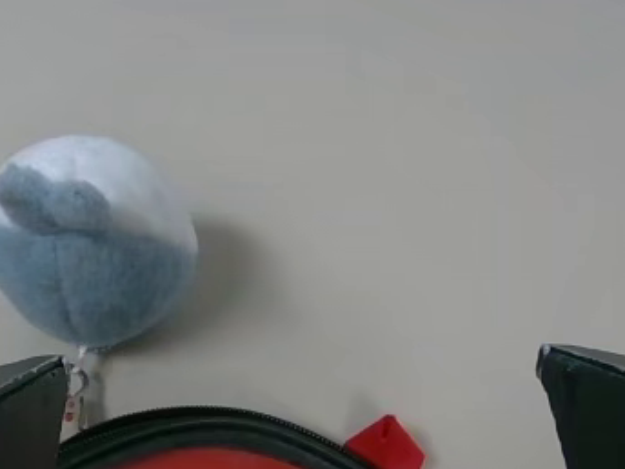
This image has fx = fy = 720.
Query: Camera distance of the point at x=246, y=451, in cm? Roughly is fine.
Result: 22 cm
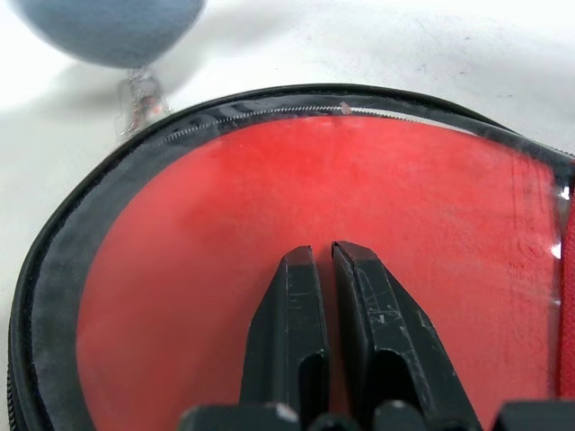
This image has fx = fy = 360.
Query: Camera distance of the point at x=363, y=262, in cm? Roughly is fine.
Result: 8 cm
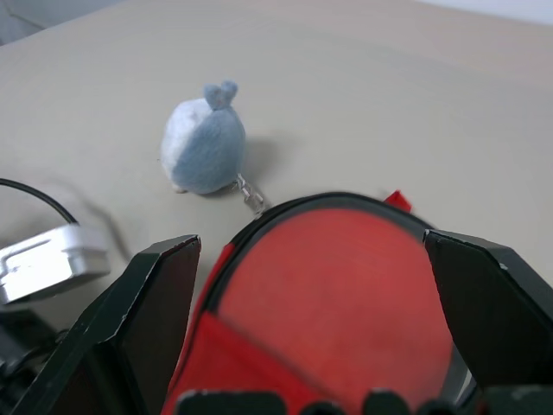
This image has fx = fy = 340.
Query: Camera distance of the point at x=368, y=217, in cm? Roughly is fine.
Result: 27 cm
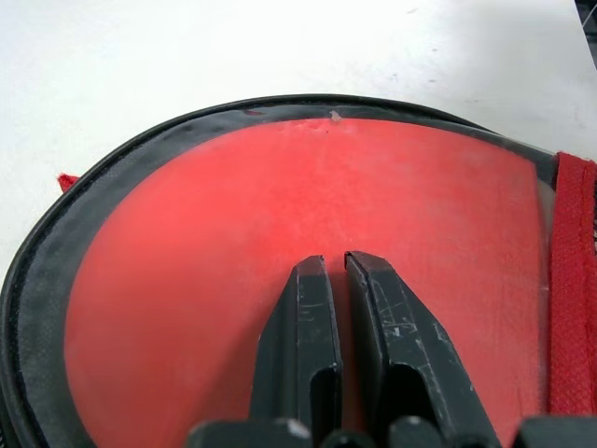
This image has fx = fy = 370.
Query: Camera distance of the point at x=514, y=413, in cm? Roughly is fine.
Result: 8 cm
